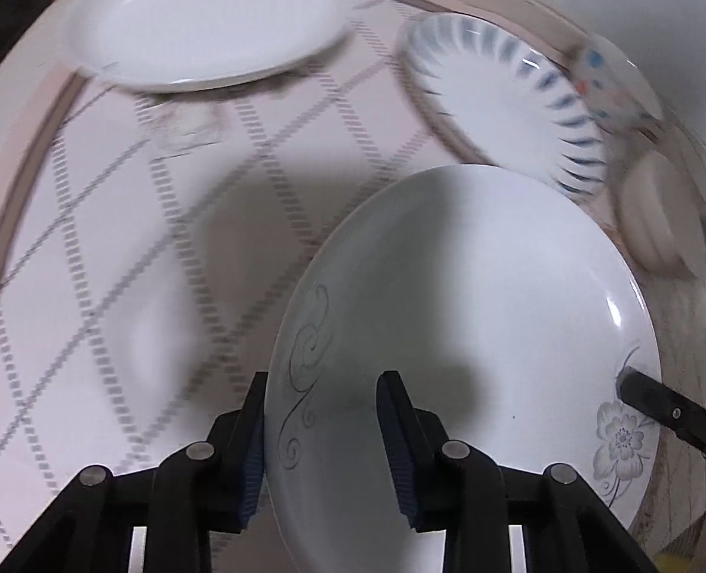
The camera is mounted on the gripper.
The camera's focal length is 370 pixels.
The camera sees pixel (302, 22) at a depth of 24.9 cm.
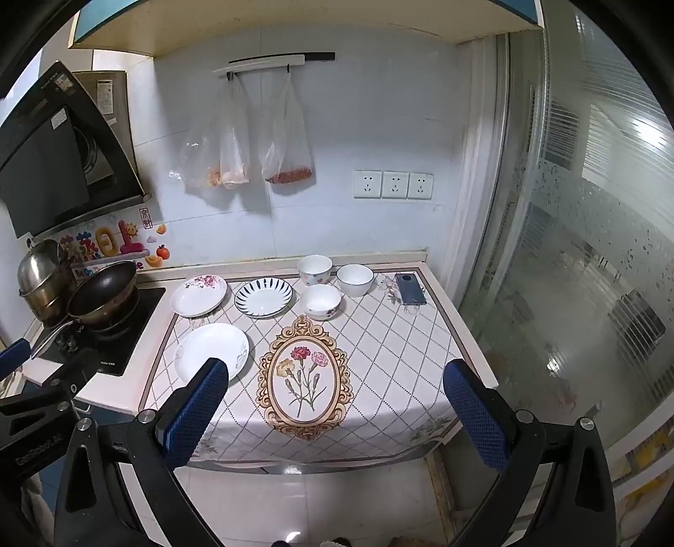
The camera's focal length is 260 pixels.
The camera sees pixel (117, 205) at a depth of 59.2 cm.
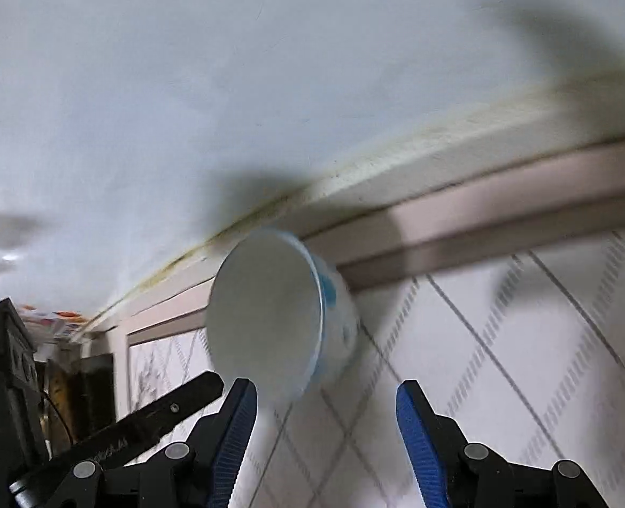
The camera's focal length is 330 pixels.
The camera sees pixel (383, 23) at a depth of 11.0 cm.
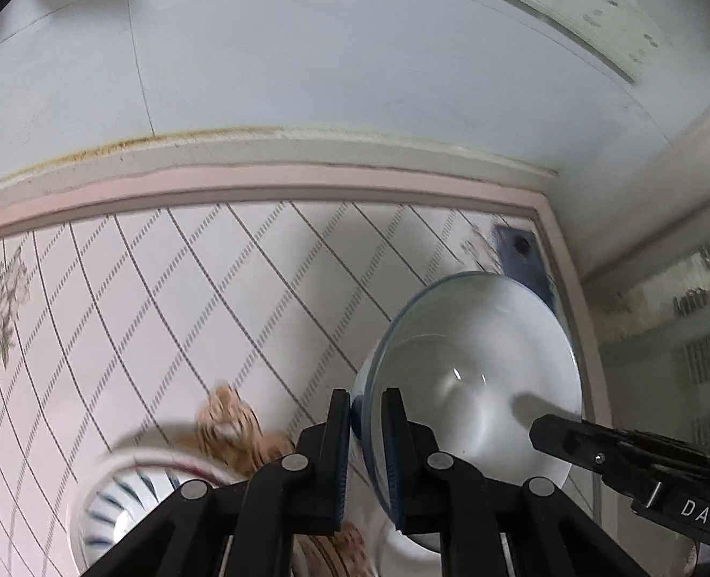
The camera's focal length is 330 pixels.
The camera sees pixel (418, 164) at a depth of 38.0 cm.
